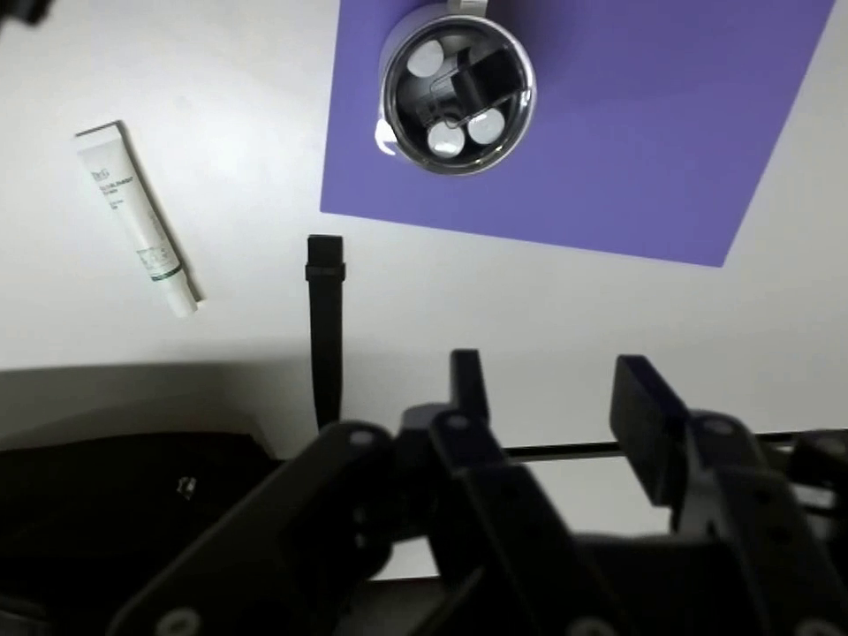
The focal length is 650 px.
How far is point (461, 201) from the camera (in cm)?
48.6
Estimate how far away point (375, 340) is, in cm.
53.9
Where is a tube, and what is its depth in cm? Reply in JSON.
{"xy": [102, 151], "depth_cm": 43.7}
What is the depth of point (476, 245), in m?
0.51
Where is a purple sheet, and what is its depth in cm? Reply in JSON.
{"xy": [667, 73], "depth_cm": 45.3}
